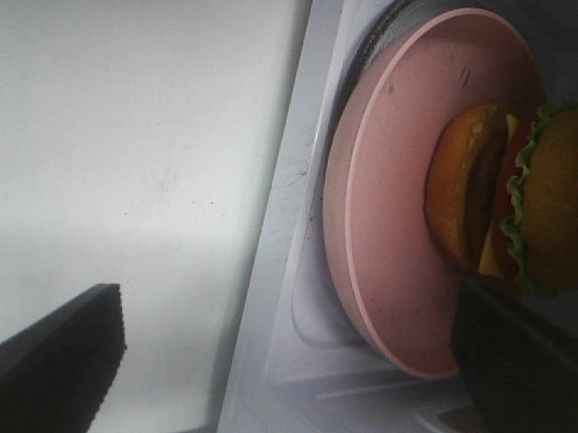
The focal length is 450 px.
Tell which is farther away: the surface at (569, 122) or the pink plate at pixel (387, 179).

pink plate at pixel (387, 179)

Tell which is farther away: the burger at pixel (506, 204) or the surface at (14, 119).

burger at pixel (506, 204)

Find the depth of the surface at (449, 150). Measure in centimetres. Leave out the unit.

27.3

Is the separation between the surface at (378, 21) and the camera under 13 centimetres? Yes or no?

No.

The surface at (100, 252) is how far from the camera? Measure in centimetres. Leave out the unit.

22.1

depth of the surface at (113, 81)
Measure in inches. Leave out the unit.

8.5

